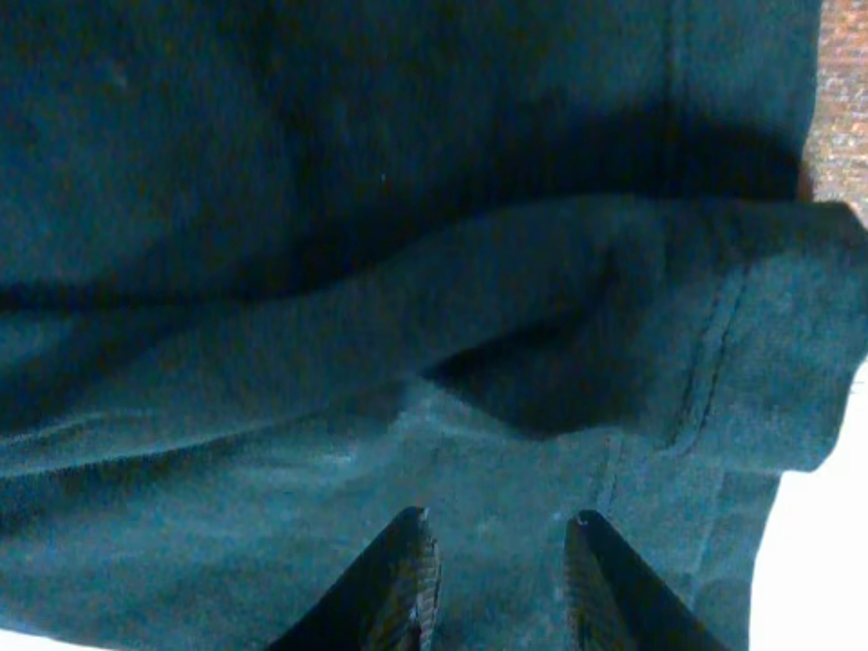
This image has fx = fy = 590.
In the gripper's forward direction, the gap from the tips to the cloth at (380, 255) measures 4 cm.
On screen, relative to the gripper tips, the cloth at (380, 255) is higher.
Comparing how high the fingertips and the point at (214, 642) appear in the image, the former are higher.
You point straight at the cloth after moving 2 cm to the left and 4 cm up.
